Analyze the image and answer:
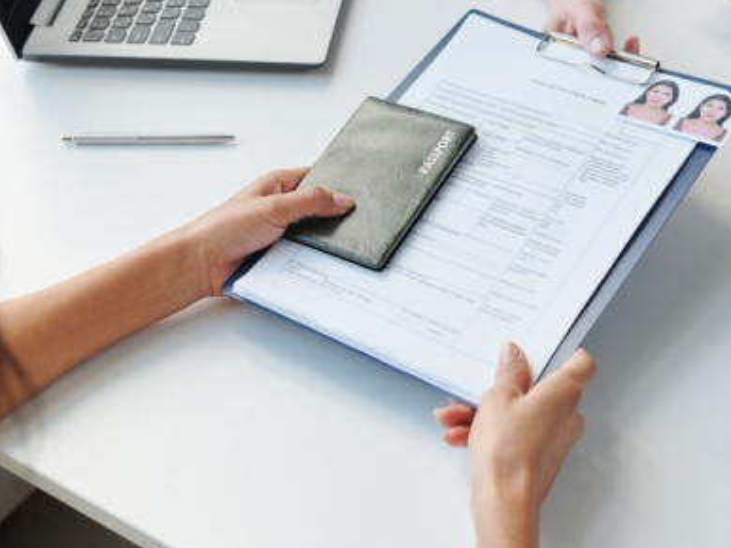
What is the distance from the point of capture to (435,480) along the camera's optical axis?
0.71 metres

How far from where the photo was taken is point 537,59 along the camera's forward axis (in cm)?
93

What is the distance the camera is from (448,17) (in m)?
1.04

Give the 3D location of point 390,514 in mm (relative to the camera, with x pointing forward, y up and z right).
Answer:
(696, -143, 15)

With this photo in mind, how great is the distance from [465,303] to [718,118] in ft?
0.79

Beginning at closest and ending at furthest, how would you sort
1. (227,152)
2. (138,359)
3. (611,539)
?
(611,539) → (138,359) → (227,152)

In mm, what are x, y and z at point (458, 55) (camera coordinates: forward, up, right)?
(949, 181, 77)

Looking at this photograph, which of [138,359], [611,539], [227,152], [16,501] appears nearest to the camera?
[611,539]

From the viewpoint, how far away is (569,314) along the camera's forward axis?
746 mm

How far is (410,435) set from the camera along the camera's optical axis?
0.74 meters

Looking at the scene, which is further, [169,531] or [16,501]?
[16,501]

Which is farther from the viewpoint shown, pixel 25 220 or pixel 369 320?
pixel 25 220

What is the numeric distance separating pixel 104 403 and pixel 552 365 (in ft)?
0.97

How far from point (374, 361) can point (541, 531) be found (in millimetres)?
163

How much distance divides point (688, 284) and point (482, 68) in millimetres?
255

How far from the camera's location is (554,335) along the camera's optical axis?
739 millimetres

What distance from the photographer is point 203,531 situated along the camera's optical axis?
0.70 m

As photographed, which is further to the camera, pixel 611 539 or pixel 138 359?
pixel 138 359

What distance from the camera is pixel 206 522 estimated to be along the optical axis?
27.7 inches

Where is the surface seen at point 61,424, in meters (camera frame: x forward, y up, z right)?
(0.77, -0.10, -0.20)

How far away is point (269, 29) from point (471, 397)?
45 cm

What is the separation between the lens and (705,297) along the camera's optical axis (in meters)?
0.79

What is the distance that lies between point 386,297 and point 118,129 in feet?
1.06
